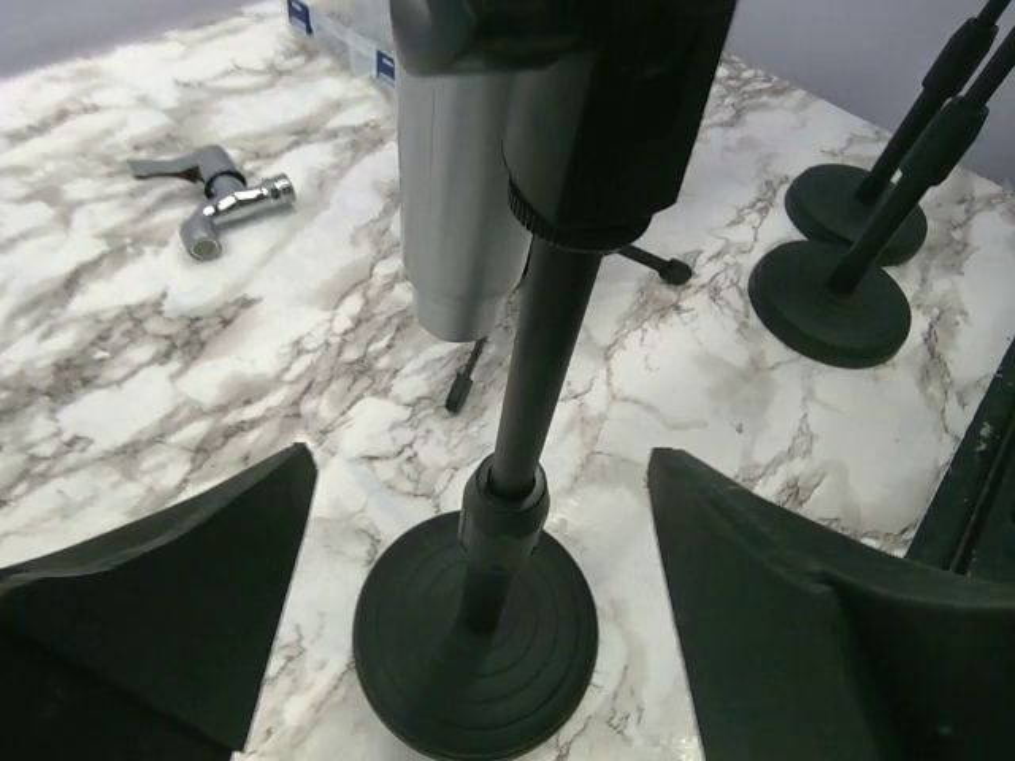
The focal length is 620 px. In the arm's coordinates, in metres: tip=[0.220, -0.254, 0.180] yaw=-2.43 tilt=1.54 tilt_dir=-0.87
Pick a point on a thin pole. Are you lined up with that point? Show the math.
Thin pole: pixel (536, 381)
Where the gripper would land if lowered vertically: (485, 466)
Gap right in the picture ≈ 0.008 m
Gap up in the picture ≈ 0.002 m
Picture right, in the arm's axes = (cos(yaw), sin(yaw)) = (cos(-2.43), sin(-2.43)) = (-0.757, -0.653)
Picture up, in the arm's axes = (-sin(yaw), cos(yaw)) = (0.653, -0.757)
Move = gap right × picture right + gap up × picture up = 0.008 × (-0.757, -0.653) + 0.002 × (0.653, -0.757) = (-0.005, -0.007) m
Goal = tip + move = (0.220, -0.254) + (-0.005, -0.007) = (0.215, -0.261) m
Distance to move = √((-0.005)² + (-0.007)²) = 0.009 m
Lined up (within 0.02 m)? 0.009 < 0.02, so yes
